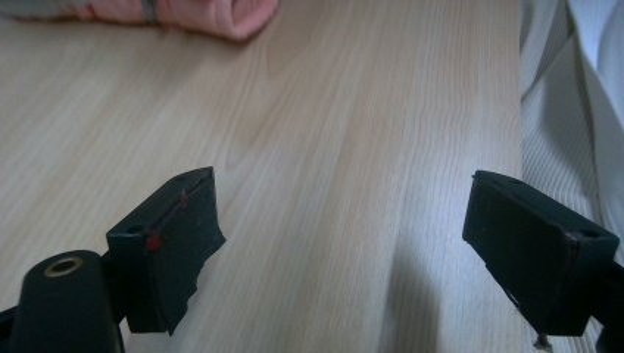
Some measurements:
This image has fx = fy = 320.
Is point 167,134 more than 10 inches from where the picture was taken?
no
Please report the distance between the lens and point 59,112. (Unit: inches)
6.5 inches
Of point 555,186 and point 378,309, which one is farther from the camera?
point 555,186
